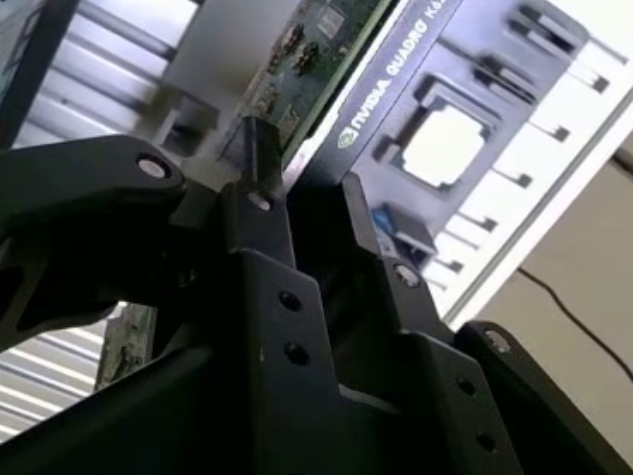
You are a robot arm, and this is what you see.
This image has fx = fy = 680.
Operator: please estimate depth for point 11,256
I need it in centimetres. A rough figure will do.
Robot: Around 8 cm.
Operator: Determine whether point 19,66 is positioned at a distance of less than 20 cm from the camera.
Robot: No.
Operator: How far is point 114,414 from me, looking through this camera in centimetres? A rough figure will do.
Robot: Around 7 cm.
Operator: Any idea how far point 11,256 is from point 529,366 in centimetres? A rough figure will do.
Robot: Around 8 cm.
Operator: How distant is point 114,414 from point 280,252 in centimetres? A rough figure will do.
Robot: Around 4 cm.
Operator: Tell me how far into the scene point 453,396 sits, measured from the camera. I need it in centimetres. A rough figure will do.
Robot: Around 9 cm.
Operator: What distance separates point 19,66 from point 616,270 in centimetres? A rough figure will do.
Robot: Around 151 cm.
